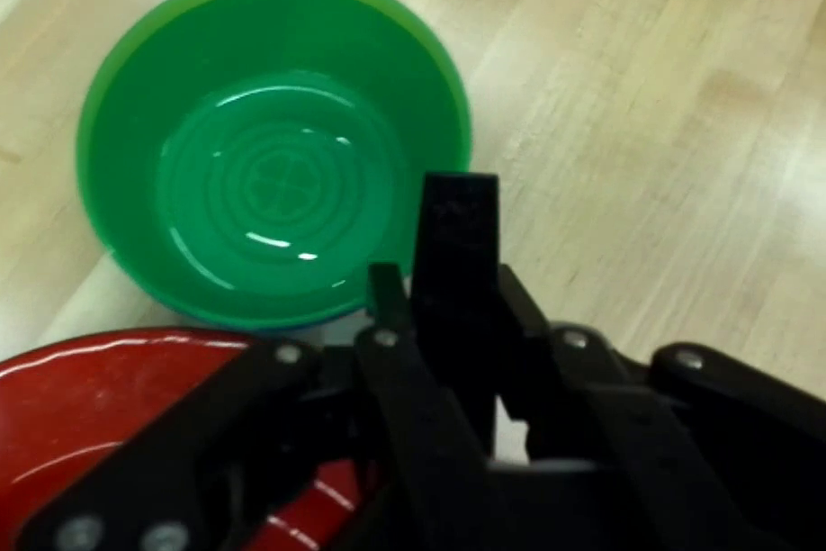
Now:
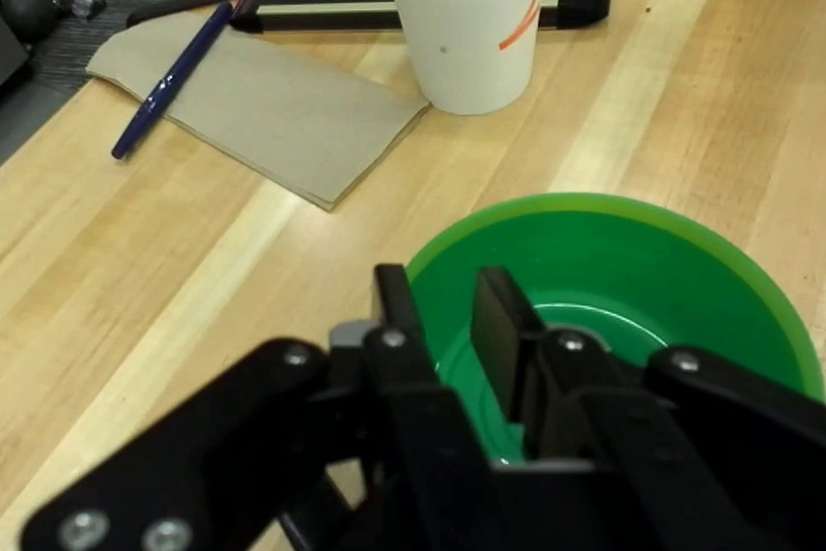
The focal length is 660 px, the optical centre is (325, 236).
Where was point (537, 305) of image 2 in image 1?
[280, 84]
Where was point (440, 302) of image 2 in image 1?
[176, 68]
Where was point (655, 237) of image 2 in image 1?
[382, 24]
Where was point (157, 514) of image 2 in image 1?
on the gripper
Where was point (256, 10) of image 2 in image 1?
out of view
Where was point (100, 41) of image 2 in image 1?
out of view
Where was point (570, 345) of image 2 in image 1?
on the gripper
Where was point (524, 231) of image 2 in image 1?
[266, 3]
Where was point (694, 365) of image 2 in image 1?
on the gripper
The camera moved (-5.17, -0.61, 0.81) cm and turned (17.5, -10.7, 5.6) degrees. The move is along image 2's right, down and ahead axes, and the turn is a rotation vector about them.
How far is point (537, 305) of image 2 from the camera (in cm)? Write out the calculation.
In image 1: (280, 84)
Lens distortion: small
With the camera's turn undone = (280, 84) rotated by (-17.5, 10.7, -5.6) degrees = (400, 287)
Parallax in x = 400 - 537 = -137 px
Pixels from centre = 400 - 325 = 75 px
Depth = (focal length * move right - pixels from centre * move ahead) / parallax = (660 * (-5.17) - 75 * 0.81) / (-137) = (-3412.2 - 60.75) / (-137) = -3472.95 / (-137) = 25.3 cm
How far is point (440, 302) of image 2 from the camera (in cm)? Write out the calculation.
In image 1: (176, 68)
Lens distortion: small
With the camera's turn undone = (176, 68) rotated by (-17.5, 10.7, -5.6) degrees = (299, 284)
Parallax in x = 299 - 440 = -141 px
Pixels from centre = 299 - 325 = -26 px
Depth = (focal length * move right - pixels from centre * move ahead) / parallax = (660 * (-5.17) - (-26) * 0.81) / (-141) = (-3412.2 - (-21.06)) / (-141) = -3391.14 / (-141) = 24.1 cm
